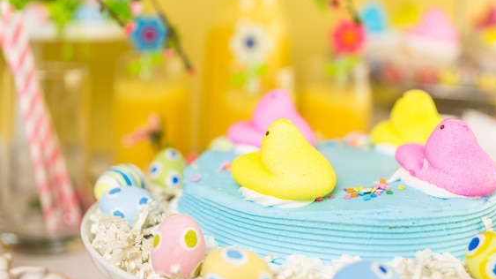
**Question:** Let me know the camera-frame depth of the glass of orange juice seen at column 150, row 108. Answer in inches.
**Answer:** 34.9

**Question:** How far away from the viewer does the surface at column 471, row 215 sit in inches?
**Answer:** 21.8

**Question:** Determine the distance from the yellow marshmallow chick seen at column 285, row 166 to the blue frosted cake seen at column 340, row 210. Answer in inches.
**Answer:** 1.4

